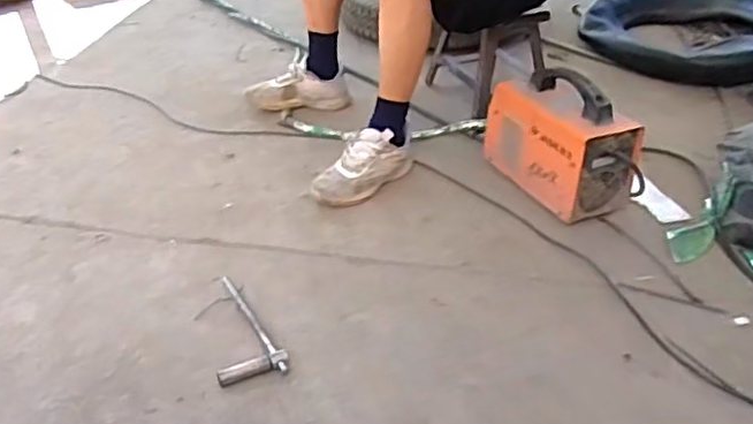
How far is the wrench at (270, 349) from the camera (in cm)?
109.1
